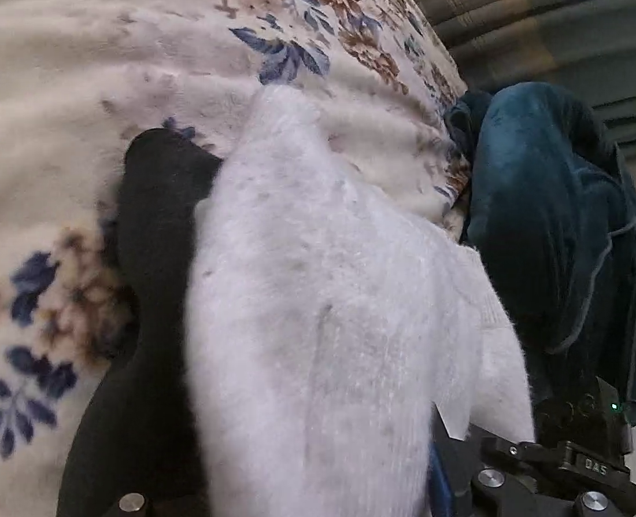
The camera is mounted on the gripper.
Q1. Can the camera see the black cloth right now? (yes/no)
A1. yes

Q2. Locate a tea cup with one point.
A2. no tea cup in this image

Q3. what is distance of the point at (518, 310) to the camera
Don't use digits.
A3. sixteen inches

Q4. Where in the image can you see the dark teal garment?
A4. (548, 214)

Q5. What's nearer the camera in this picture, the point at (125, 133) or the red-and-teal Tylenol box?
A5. no red-and-teal Tylenol box visible

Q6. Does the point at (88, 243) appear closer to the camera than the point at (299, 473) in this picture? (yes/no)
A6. no

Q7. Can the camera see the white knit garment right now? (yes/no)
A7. yes

